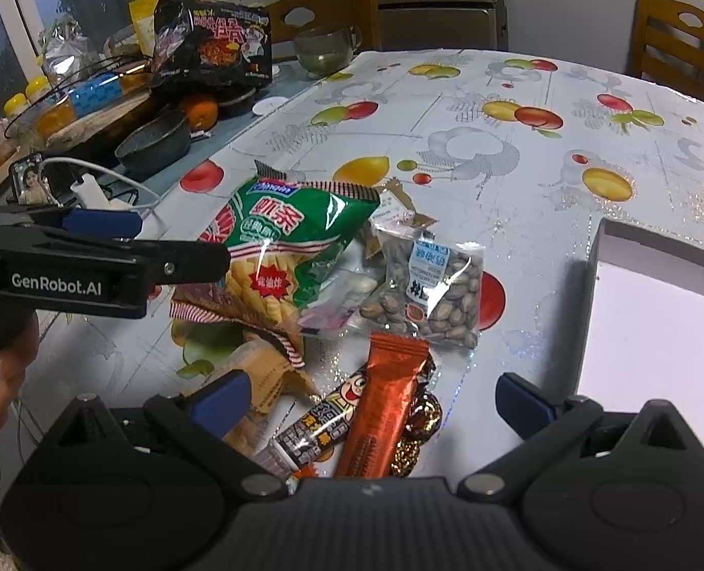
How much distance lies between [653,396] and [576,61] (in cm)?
145.9

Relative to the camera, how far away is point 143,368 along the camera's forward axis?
261mm

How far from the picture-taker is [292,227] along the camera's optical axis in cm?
21.8

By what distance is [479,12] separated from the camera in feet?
2.775

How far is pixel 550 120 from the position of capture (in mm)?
374

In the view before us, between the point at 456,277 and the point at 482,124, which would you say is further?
the point at 482,124

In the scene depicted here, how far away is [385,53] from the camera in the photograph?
633 mm

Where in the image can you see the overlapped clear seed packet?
(427, 290)

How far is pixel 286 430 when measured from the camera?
0.190m

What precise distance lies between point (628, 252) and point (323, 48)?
581 millimetres

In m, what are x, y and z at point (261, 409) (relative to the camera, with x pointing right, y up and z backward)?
(-0.047, -0.064, -0.185)

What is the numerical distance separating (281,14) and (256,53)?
31.4 cm

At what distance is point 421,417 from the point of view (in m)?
0.188

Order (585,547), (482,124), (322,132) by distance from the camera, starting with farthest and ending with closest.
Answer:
(322,132) > (482,124) > (585,547)

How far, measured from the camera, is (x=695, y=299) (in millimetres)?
194

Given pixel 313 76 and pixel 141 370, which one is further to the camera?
pixel 313 76

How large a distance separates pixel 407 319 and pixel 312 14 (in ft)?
2.610

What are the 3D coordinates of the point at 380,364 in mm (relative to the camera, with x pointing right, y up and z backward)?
(15, -43, -200)
